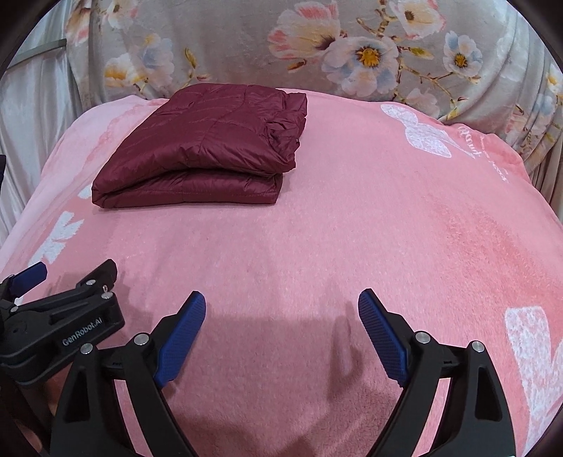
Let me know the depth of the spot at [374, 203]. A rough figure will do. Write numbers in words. Twenty-one centimetres
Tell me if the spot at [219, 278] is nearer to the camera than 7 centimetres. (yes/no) No
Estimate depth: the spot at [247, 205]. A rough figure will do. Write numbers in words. Twenty-one centimetres
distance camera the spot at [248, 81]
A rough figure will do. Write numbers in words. Forty-nine centimetres
